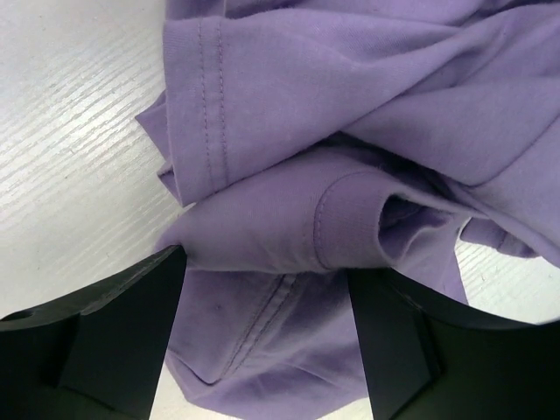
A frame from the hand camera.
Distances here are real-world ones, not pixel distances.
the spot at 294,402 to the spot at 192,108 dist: 6 in
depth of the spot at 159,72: 6 in
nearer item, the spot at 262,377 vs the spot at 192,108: the spot at 192,108
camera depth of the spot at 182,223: 6 in
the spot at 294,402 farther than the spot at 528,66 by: 2 in
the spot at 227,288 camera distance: 6 in
